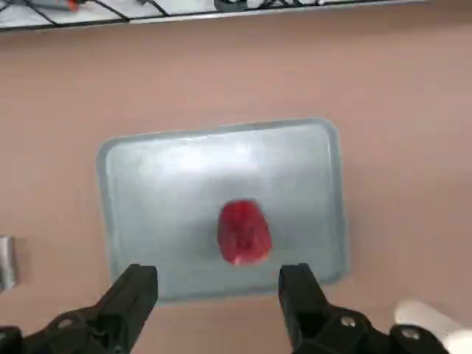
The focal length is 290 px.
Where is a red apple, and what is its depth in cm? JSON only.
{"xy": [243, 231], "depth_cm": 36.1}
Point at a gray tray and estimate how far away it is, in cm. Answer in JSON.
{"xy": [147, 177], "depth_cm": 41.6}
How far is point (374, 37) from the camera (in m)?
0.410
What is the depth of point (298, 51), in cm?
40.9
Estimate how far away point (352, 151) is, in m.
0.420
